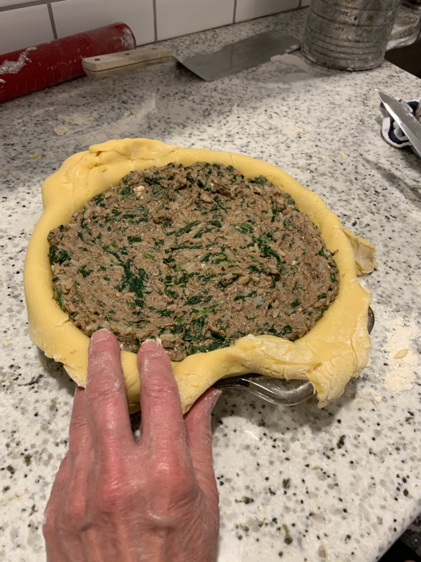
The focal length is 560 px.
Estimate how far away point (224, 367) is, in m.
0.40
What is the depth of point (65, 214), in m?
0.47
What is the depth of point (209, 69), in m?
0.75
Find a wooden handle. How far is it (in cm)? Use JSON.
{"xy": [124, 60], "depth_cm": 65.6}
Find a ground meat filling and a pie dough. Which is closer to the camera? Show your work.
Ground meat filling: at (192, 261), depth ≈ 45.4 cm
Pie dough: at (248, 352), depth ≈ 39.8 cm
Compare the depths: 39.8 < 45.4
Closer: pie dough
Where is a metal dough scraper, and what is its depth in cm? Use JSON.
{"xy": [240, 55], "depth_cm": 77.3}
